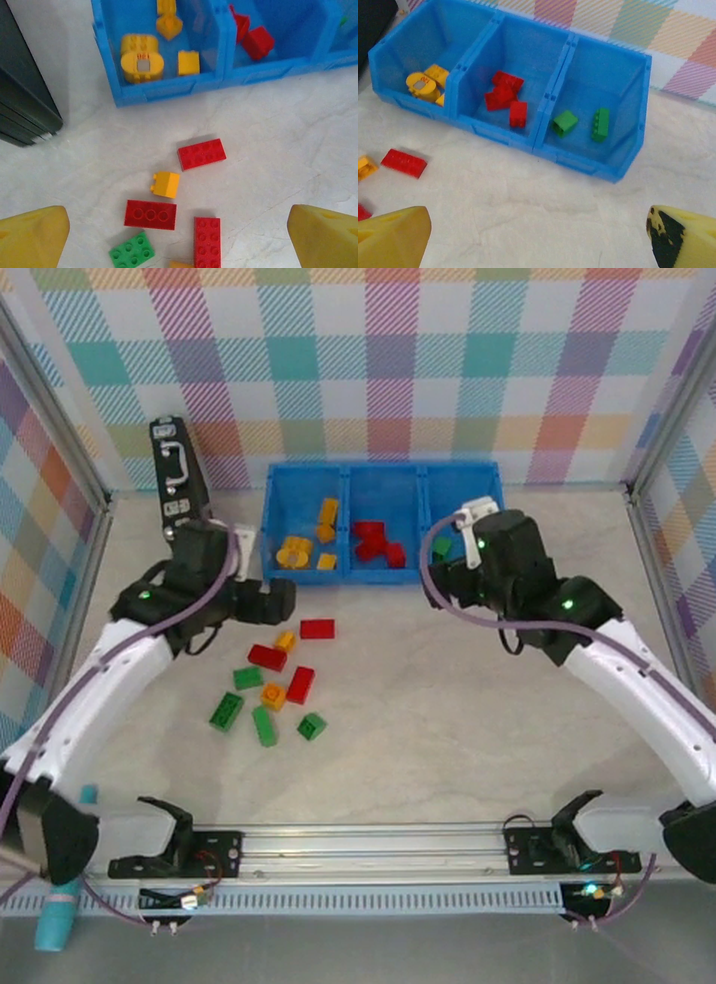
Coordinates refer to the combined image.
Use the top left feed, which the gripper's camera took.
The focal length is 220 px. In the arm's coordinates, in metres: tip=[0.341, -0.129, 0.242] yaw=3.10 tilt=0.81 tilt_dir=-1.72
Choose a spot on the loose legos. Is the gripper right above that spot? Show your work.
Loose legos: pixel (166, 185)
Going straight down, the gripper lands at: (159, 216)
Error right in the image ≈ 0.008 m
Error up in the image ≈ 0.037 m
Image right, in the arm's axes = (cos(yaw), sin(yaw)) = (cos(3.10), sin(3.10)) = (-0.999, 0.042)
Image up, in the arm's axes = (-sin(yaw), cos(yaw)) = (-0.042, -0.999)
Move = error right × image right + error up × image up = 0.008 × (-0.999, 0.042) + 0.037 × (-0.042, -0.999) = (-0.010, -0.037) m
Goal = tip + move = (0.341, -0.129) + (-0.010, -0.037) = (0.331, -0.166) m
Length of the move = √((-0.010)² + (-0.037)²) = 0.038 m
Lined up (within 0.02 m)? 0.038 ≥ 0.02, so no
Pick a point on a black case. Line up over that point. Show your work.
Black case: pixel (22, 101)
Going straight down, the gripper lands at: (159, 216)
Error right in the image ≈ -0.138 m
Error up in the image ≈ 0.106 m
Image right, in the arm's axes = (cos(yaw), sin(yaw)) = (cos(3.10), sin(3.10)) = (-0.999, 0.042)
Image up, in the arm's axes = (-sin(yaw), cos(yaw)) = (-0.042, -0.999)
Move = error right × image right + error up × image up = -0.138 × (-0.999, 0.042) + 0.106 × (-0.042, -0.999) = (0.133, -0.112) m
Goal = tip + move = (0.341, -0.129) + (0.133, -0.112) = (0.474, -0.241) m
Length of the move = √(0.133² + (-0.112)²) = 0.174 m
Lined up before the move (within 0.02 m)? 0.174 ≥ 0.02, so no
